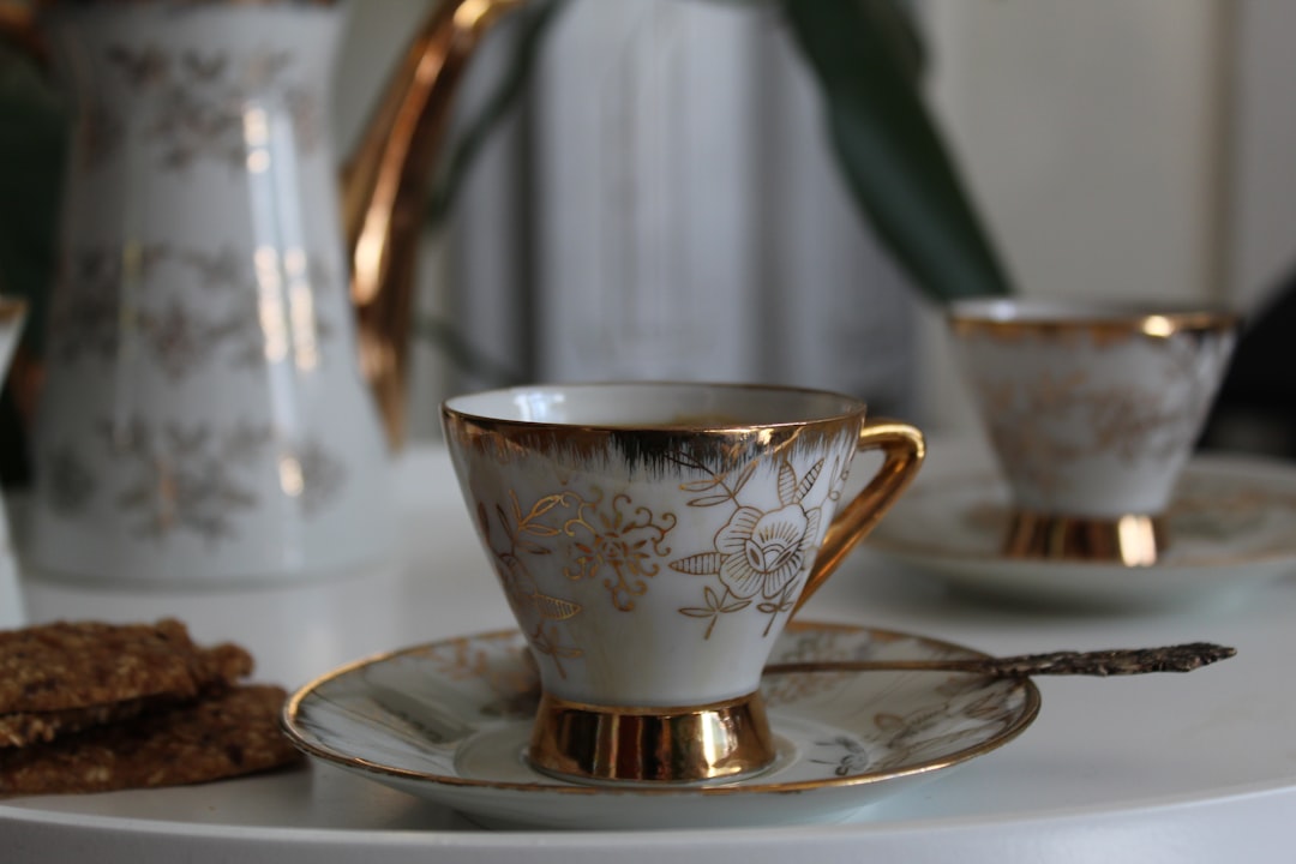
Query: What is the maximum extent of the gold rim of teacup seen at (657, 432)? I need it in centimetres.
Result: Roughly 6 cm at its longest.
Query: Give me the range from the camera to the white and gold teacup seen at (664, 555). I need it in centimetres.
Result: Around 35 cm.
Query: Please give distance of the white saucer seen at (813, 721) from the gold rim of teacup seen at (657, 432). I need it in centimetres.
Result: That's roughly 7 cm.
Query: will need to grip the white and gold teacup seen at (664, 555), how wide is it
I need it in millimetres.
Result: Maybe 67 mm.
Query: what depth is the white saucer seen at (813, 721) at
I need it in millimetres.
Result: I'd say 386 mm.
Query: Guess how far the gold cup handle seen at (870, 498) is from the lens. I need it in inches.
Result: The camera is 15 in from the gold cup handle seen at (870, 498).
